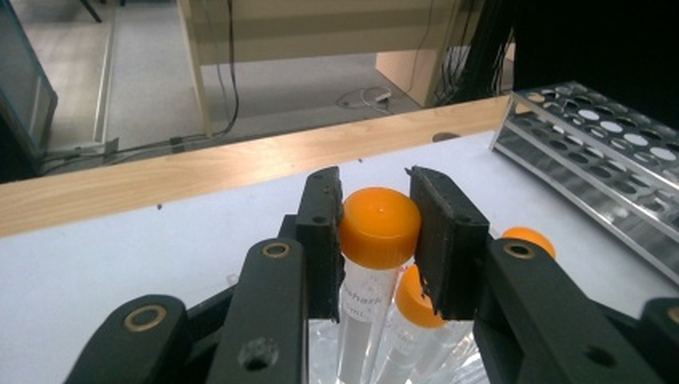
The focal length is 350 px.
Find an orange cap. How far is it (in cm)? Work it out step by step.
Location: (413, 303)
Opposite edges: (402, 276), (427, 326)
Span in pixels = √((427 − 402)² + (326 − 276)²) = 56 px
Physical span ≈ 1.6 cm
Depth = focal length × physical span ÷ span in pixels = 350 × 1.6 ÷ 56 = 10.0 cm
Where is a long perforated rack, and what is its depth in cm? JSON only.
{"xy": [620, 152], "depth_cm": 29.1}
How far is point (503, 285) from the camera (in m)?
0.06
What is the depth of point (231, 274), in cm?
25.5
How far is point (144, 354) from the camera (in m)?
0.05
